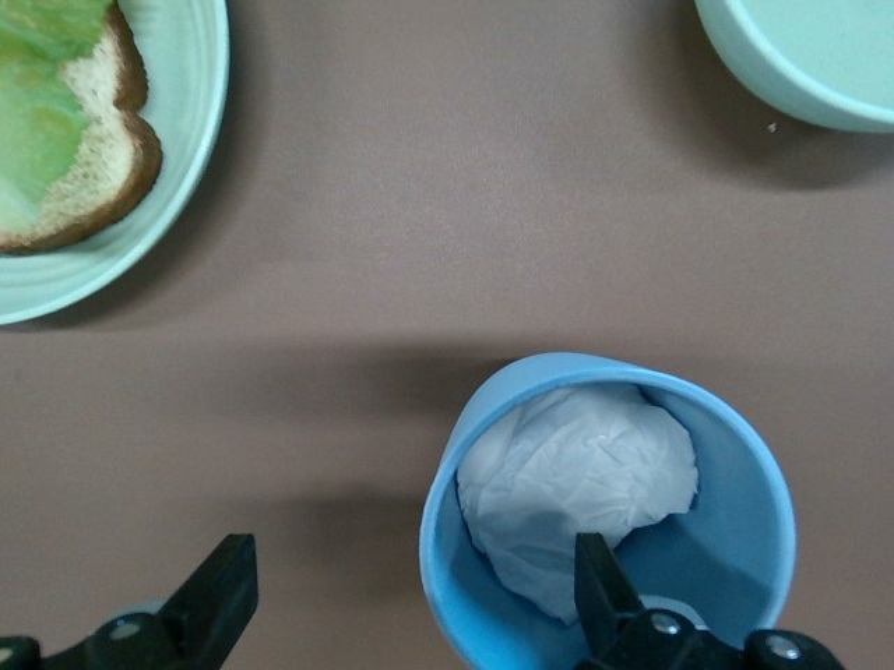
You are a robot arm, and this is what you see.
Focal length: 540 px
Which is the shorter reach from the fingertips, the green plate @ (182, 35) or the light-blue cup @ (721, 557)? Tell me briefly.
It's the light-blue cup that's closer.

I need to center on the pale green bowl @ (815, 56). Shift left or right? Tell me briefly.
Easy: right.

The pale green bowl @ (815, 56): still ahead of the fingertips after they advance 20 mm in the direction they face? Reply YES or NO.
YES

